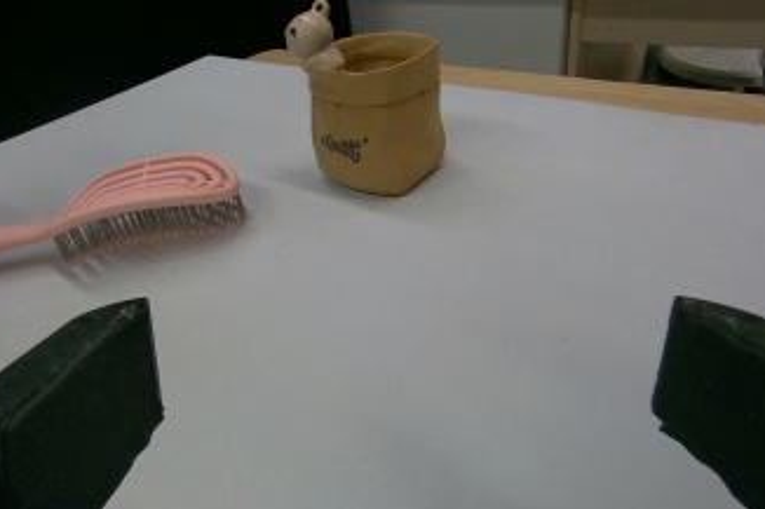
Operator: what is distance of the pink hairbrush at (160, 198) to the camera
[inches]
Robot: about 11.4 in
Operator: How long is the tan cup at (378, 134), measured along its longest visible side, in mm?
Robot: about 104 mm
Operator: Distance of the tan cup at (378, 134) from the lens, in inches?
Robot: about 11.3 in
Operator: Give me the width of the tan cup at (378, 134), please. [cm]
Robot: about 7.3 cm
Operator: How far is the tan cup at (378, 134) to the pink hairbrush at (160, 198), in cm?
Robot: about 12.9 cm
